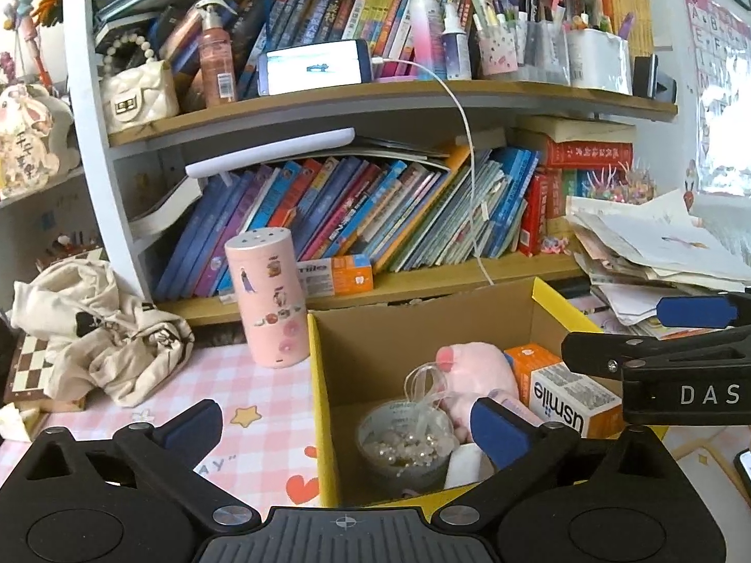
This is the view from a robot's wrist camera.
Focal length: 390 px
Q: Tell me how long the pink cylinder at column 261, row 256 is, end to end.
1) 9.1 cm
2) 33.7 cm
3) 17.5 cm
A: 3
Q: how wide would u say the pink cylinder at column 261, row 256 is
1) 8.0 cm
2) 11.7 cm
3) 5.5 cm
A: 1
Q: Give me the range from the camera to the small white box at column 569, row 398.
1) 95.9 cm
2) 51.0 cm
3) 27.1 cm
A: 3
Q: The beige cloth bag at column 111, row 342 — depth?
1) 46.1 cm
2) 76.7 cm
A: 1
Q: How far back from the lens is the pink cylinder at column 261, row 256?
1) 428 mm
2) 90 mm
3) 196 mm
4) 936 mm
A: 1
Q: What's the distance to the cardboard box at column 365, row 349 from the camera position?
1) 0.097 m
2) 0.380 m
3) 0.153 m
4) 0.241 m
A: 2
